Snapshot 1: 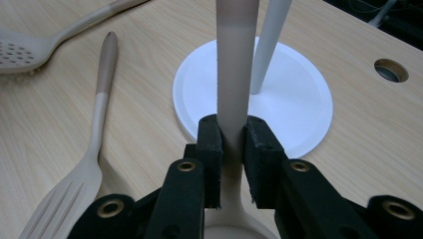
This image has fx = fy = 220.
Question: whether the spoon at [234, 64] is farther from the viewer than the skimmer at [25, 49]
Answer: Nope

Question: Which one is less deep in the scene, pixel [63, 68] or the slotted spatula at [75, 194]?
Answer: slotted spatula at [75, 194]

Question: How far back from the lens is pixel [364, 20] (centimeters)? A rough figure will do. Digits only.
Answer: 144

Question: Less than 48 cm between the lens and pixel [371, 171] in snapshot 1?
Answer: Yep

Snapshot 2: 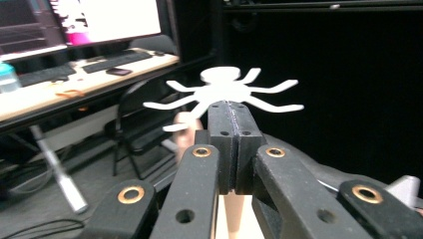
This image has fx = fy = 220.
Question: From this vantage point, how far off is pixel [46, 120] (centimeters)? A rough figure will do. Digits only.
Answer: 87

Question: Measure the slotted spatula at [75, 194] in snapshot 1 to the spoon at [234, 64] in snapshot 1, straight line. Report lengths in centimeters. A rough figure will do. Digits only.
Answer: 19

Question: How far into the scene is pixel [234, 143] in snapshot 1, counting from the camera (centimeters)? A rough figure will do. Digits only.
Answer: 10

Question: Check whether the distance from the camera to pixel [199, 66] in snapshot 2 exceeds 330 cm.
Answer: Nope

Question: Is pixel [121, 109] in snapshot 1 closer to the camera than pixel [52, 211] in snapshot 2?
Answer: Yep

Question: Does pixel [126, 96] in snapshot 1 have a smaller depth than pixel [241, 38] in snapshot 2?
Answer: Yep

